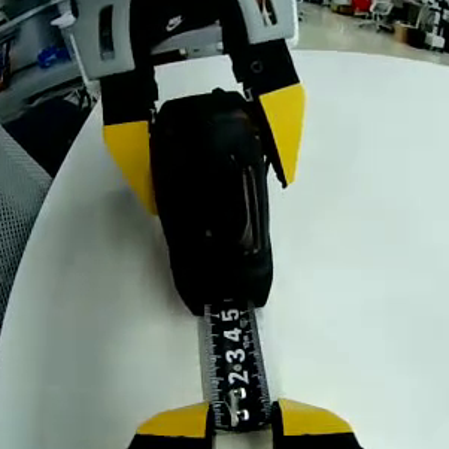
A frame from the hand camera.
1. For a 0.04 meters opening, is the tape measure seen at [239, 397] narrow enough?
yep
